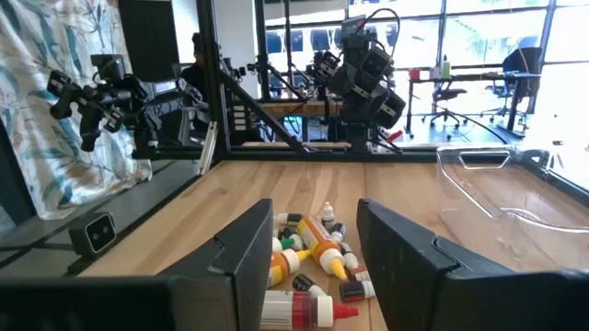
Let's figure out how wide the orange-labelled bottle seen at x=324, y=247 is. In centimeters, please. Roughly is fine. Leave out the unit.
3
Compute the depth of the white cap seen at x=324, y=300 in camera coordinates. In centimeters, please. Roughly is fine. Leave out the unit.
29
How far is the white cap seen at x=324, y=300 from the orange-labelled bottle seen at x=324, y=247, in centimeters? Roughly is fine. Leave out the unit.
8
